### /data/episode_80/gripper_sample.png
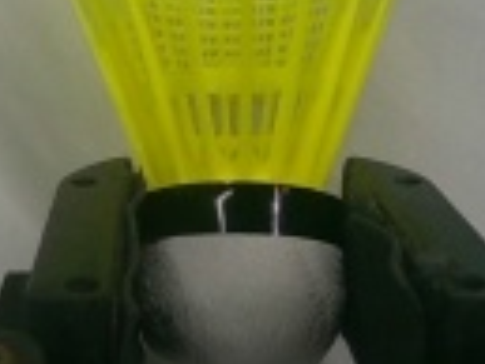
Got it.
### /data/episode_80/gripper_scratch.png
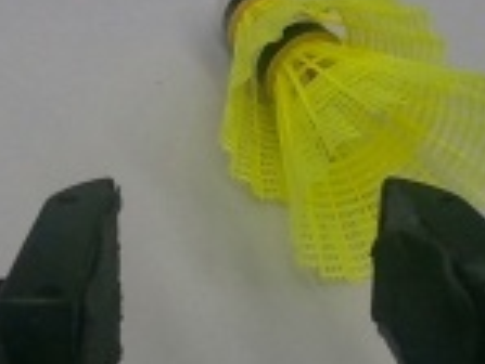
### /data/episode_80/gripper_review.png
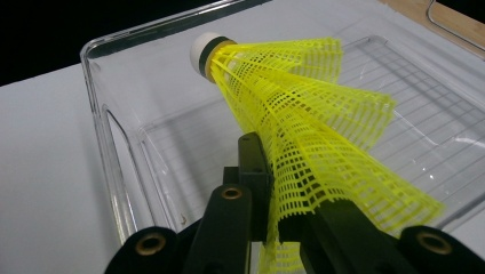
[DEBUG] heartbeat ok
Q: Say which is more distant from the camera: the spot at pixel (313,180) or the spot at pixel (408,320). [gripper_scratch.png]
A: The spot at pixel (313,180)
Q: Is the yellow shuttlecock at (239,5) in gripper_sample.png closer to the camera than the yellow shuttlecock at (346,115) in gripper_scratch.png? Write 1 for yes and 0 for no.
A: 1
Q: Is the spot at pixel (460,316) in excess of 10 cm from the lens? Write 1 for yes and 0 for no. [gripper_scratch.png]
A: 0
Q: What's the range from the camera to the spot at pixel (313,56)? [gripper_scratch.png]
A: Approximately 19.7 cm
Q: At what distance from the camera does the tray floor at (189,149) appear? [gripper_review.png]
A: Approximately 18.5 cm
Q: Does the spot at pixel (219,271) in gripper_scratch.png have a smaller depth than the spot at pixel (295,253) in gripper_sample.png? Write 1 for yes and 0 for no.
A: 0
